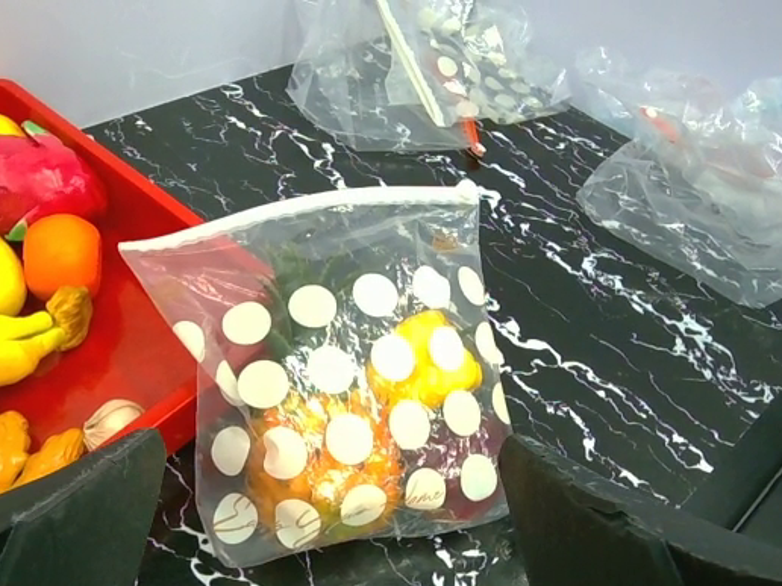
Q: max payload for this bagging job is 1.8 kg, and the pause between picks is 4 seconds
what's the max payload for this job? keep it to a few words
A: 1.8 kg
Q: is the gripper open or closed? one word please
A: open
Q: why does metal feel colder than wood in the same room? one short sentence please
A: metal conducts heat away from your skin faster than wood does.
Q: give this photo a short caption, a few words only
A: dotted zip bag beside a red tray of produce
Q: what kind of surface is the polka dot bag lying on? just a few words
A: black marble-look surface with white veins
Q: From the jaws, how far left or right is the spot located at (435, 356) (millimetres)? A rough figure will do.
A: right: 62
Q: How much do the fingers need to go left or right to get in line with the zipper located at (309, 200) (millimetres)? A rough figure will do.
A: left: 20
